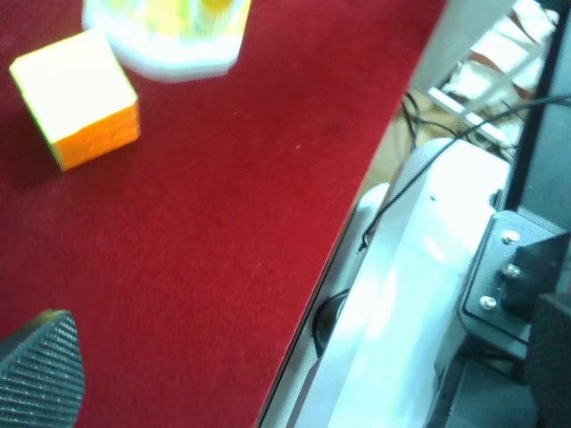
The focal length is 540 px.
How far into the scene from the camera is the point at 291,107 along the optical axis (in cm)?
43.4

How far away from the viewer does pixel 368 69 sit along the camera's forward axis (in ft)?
1.516

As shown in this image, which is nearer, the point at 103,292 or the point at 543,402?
the point at 543,402

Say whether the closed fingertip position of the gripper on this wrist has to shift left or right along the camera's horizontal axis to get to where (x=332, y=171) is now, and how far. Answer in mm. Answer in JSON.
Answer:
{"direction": "right", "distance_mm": 31}

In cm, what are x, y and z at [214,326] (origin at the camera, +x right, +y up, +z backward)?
(-5.0, -7.6, -37.2)

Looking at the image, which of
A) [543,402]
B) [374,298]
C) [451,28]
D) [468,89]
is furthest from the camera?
[468,89]

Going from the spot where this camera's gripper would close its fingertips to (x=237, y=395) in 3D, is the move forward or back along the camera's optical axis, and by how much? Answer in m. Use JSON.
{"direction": "forward", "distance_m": 0.243}

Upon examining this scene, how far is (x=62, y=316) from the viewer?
0.365 feet

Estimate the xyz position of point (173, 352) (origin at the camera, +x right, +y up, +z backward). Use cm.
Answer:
(-7.6, -9.1, -36.1)

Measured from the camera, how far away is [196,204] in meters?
0.393

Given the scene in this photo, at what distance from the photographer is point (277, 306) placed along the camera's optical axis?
0.387m

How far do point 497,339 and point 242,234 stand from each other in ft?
0.611

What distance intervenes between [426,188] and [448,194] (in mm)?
29

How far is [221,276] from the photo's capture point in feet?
1.256

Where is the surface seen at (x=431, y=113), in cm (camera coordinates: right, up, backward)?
(37.5, 26.7, -143.3)

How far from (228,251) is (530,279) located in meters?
0.200

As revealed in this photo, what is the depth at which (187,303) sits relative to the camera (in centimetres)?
37.2

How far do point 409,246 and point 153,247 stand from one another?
1.097 feet

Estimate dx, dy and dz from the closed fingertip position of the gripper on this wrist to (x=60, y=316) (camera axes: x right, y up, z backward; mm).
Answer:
(-49, 7, 10)

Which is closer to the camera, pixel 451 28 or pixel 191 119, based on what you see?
pixel 191 119

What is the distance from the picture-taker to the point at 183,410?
0.353 meters

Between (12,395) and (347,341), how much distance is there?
50.8 cm

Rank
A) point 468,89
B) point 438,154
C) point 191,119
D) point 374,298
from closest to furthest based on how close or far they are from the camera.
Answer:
point 191,119
point 374,298
point 438,154
point 468,89

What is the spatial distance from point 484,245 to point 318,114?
162mm

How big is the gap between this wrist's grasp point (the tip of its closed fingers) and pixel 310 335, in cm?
55.5

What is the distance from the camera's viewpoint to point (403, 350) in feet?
1.914

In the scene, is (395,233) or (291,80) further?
(395,233)
